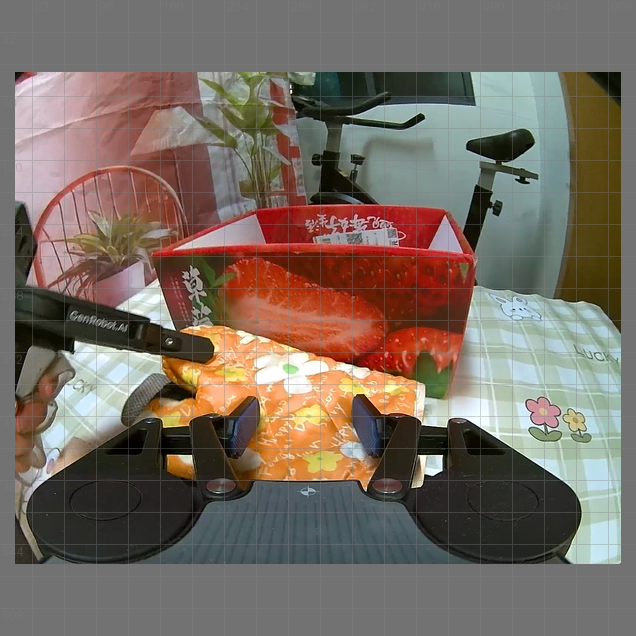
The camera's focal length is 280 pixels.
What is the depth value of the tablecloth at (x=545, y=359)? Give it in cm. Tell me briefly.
Close to 23.3 cm.
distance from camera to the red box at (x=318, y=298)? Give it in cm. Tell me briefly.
Somewhere near 21.6 cm.
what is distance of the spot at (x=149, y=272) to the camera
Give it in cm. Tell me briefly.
It's roughly 60.8 cm from the lens.
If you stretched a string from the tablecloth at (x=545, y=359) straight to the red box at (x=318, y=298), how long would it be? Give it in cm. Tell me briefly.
Roughly 26.9 cm in a straight line.
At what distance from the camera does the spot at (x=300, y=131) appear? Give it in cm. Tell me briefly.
About 100.6 cm.
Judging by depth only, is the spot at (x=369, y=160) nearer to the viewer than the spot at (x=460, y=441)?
no
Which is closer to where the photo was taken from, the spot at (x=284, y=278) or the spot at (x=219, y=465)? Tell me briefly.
That's the spot at (x=219, y=465).
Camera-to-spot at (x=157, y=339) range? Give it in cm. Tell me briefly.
Close to 15.5 cm.
